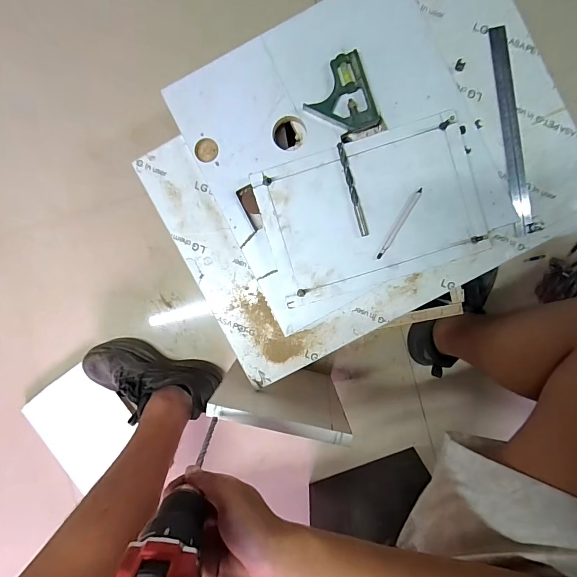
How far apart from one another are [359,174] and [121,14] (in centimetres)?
59.0

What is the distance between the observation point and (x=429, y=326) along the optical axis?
0.70 metres

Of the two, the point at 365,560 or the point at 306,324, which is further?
the point at 306,324

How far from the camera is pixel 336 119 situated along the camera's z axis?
522 mm

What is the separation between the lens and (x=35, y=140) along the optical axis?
0.76 m

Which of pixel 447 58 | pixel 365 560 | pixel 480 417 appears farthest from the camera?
pixel 480 417

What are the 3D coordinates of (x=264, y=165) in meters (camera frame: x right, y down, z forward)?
(-0.035, -0.180, 0.538)

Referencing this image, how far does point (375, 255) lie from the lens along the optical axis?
0.52 meters

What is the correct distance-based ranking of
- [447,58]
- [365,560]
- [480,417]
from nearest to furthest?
[365,560] < [447,58] < [480,417]

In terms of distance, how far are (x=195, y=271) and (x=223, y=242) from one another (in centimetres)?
6.3

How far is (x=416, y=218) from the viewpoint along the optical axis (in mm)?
517

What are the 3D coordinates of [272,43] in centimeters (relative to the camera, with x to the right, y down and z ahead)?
(-2.3, -34.8, 52.3)

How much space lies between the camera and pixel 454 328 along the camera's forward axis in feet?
2.02

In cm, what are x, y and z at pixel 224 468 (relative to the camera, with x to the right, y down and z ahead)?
(-14.0, 39.6, 80.7)

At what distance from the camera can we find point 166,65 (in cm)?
75.6

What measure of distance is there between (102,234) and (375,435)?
2.370 ft

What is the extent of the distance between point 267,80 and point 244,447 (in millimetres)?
723

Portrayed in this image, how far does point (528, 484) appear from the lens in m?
0.32

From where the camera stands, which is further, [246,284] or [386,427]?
[386,427]

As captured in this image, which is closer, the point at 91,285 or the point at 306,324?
the point at 306,324

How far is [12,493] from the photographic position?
83.8 centimetres

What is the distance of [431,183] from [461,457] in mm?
351

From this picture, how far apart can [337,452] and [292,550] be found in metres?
0.48
